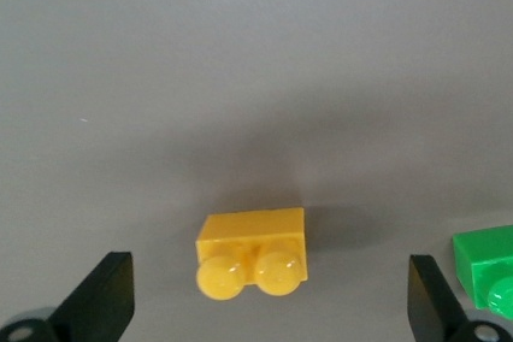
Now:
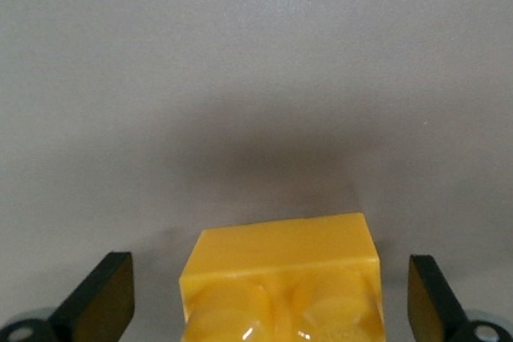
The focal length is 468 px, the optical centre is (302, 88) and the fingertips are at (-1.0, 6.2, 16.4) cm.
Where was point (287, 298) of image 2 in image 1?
[254, 252]
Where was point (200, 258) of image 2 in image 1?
[208, 230]
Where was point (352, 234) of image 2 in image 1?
[293, 219]
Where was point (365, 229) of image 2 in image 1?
[301, 217]
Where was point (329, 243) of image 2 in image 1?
[280, 225]
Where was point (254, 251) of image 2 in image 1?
[238, 228]
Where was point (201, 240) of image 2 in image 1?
[208, 220]
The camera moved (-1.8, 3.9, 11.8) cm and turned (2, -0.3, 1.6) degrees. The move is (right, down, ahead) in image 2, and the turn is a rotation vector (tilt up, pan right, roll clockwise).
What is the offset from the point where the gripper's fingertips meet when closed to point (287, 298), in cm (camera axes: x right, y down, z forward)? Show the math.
Same point in image 1: (254, 252)
Lens distortion: small
Corrected for the turn = (254, 252) rotated by (-2, 0.3, -1.6) degrees = (261, 272)
Parallax in x = 261 - 287 = -26 px
Pixels from centre = 261 - 302 = -41 px
Depth = (focal length * move right - pixels from centre * move ahead) / parallax = (468 * (-1.8) - (-41) * 11.8) / (-26) = (-842.4 - (-483.8)) / (-26) = -358.6 / (-26) = 13.8 cm
Right of the camera = (x - centre x) * depth / focal length = (287 - 302) * 13.8 / 468 = -0.4 cm
Down from the camera = (y - centre y) * depth / focal length = (298 - 88) * 13.8 / 468 = 6.2 cm
Offset = (right, down, depth) - fingertips = (-0.4, 6.2, 13.8) - (-1.0, 6.2, 16.4) = (0.6, 0.0, -2.6) cm
Between the fingers? maybe
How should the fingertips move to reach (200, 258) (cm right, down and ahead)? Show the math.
Same point in image 1: (208, 230)
Lens distortion: small
Corrected for the turn = (208, 230) rotated by (-2, 0.3, -1.6) degrees = (214, 250)
Parallax in x = 214 - 200 = 14 px
Pixels from centre = 214 - 302 = -88 px
Depth = (focal length * move right - pixels from centre * move ahead) / parallax = (468 * (-1.8) - (-88) * 11.8) / 14 = (-842.4 - (-1038.4)) / 14 = 196 / 14 = 14.0 cm
Right of the camera = (x - centre x) * depth / focal length = (200 - 302) * 14.0 / 468 = -3.1 cm
Down from the camera = (y - centre y) * depth / focal length = (258 - 88) * 14.0 / 468 = 5.1 cm
Offset = (right, down, depth) - fingertips = (-3.1, 5.1, 14.0) - (-1.0, 6.2, 16.4) = (-2.1, -1.1, -2.4) cm
Between the fingers? maybe
